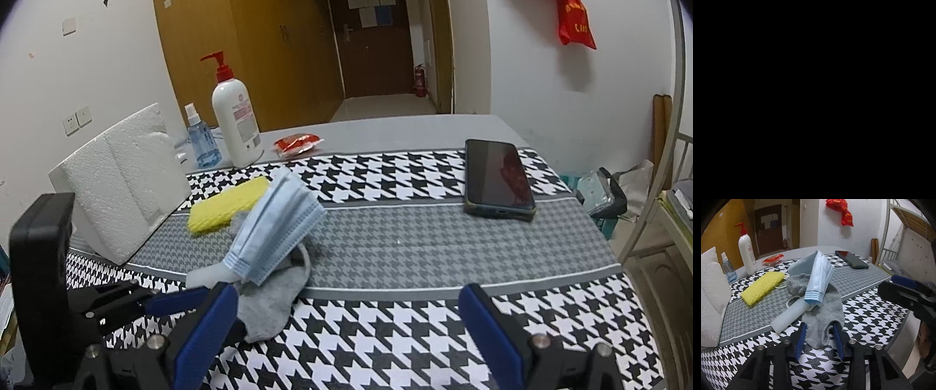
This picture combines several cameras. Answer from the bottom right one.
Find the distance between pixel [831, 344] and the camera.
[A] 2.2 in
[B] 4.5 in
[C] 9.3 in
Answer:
B
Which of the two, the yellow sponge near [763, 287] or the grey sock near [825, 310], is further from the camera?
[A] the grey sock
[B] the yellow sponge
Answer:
B
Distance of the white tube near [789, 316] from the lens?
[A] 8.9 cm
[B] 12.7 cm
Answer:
B
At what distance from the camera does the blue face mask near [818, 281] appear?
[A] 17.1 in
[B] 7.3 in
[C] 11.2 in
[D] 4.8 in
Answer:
D
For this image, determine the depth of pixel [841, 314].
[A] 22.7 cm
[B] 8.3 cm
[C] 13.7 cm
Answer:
C
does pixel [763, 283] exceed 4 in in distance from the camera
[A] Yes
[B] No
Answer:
A
